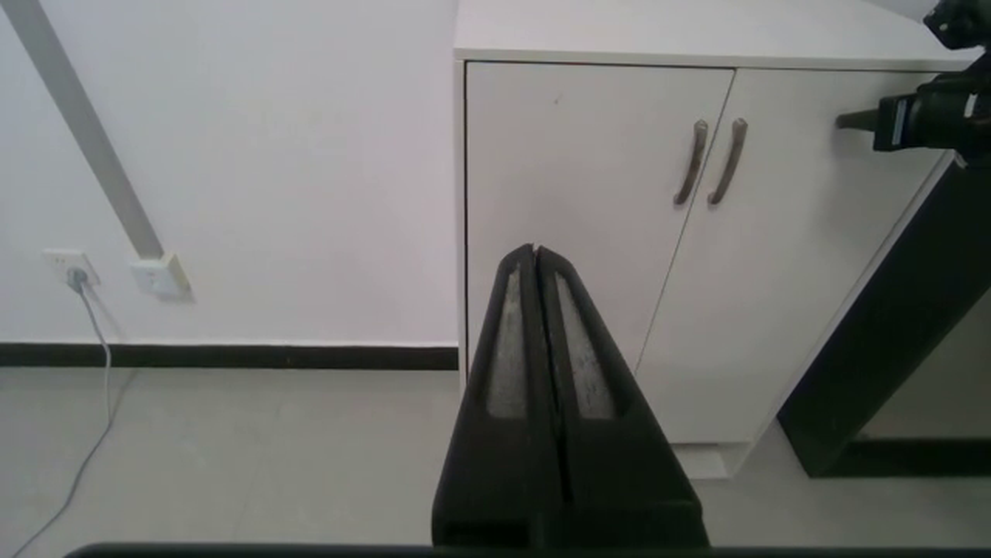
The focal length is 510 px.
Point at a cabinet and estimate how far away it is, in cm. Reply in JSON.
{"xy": [589, 185], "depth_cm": 51.8}
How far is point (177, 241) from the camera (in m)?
0.900
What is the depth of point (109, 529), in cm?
86.8
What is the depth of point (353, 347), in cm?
107.8
